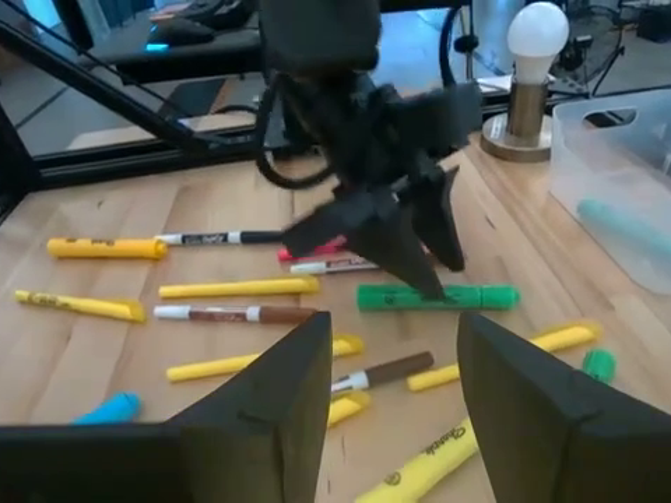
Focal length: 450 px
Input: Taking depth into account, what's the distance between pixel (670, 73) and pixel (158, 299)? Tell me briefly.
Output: The Euclidean distance from pixel (670, 73) to pixel (158, 299) measures 141.0 inches.
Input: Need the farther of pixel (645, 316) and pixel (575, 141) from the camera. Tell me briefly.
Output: Of the two, pixel (645, 316) and pixel (575, 141), the farther is pixel (575, 141).
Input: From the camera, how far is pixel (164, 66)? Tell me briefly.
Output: From where the picture was taken, pixel (164, 66) is about 32.8 inches away.
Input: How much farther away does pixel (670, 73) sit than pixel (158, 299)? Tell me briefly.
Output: The depth of pixel (670, 73) exceeds that of pixel (158, 299) by 96.4 inches.
